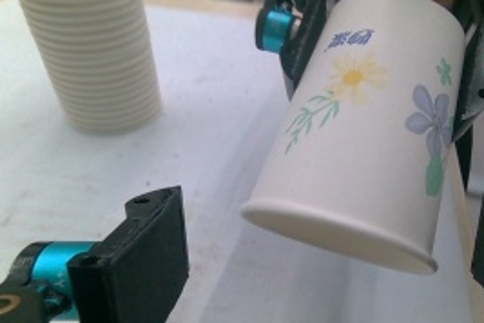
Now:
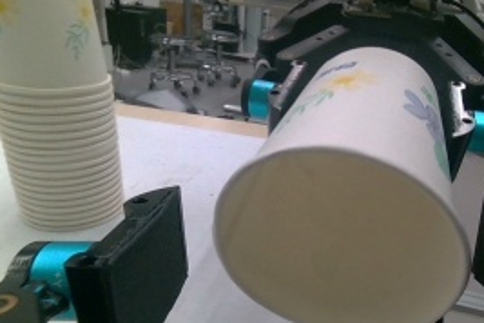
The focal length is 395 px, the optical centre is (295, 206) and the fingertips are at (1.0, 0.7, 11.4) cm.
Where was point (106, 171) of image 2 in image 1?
[141, 72]
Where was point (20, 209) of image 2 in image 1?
[65, 113]
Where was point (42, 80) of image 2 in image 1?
out of view
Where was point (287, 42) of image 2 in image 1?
out of view
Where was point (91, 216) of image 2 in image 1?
[134, 119]
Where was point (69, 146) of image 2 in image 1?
[104, 47]
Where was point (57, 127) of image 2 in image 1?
[88, 28]
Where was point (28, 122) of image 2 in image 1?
[58, 23]
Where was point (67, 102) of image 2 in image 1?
[96, 0]
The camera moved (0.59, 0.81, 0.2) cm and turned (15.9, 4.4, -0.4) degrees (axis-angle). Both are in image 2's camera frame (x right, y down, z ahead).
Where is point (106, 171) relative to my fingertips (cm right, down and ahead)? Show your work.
Match in image 1: (141, 72)
Lens distortion: small
With the camera's turn undone = (141, 72) rotated by (-15.9, -4.4, 0.4) degrees = (115, 183)
Parallax in y = 183 - 171 = 12 px
Pixels from centre = 183 - 206 = -23 px
Depth = (focal length * move down - pixels from centre * move ahead) / parallax = (395 * 0.81 - (-23) * 0.2) / 12 = (319.95 - (-4.6)) / 12 = 324.55 / 12 = 27.0 cm
Right of the camera = (x - centre x) * depth / focal length = (106 - 295) * 27.0 / 395 = -12.9 cm
Down from the camera = (y - centre y) * depth / focal length = (171 - 206) * 27.0 / 395 = -2.4 cm
From the fingertips = (right, down, depth) - fingertips = (-12.9, -2.4, 27.0) - (1.0, 0.7, 11.4) = (-13.9, -3.1, 15.6) cm
Would closing now pinch that exact spot? no
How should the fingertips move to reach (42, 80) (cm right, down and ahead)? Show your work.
Match in image 1: out of view, so can't triangulate
Estimated depth ~ 23.2 cm
Right of the camera ~ -15.1 cm
Down from the camera ~ -7.5 cm
From the fingertips = (right, down, depth) - fingertips = (-15.1, -7.5, 23.2) - (1.0, 0.7, 11.4) = (-16.1, -8.2, 11.8) cm
Would closing now pinch that exact spot? no
